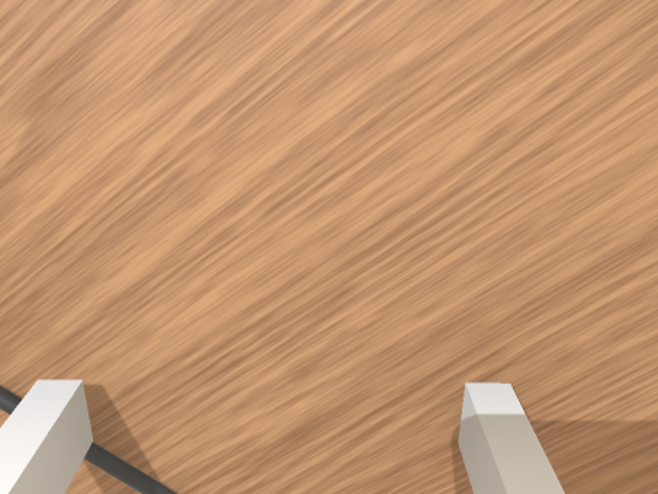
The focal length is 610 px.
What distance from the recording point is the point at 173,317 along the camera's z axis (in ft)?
0.453

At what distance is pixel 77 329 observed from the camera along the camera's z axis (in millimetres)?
140

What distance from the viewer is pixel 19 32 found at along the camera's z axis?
0.385 ft

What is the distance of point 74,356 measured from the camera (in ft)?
0.467

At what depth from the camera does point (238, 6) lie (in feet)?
0.377

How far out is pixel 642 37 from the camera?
0.377 feet

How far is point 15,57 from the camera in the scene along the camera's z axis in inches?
4.69

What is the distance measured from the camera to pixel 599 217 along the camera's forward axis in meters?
0.127

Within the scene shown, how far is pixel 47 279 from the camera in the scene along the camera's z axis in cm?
13.5
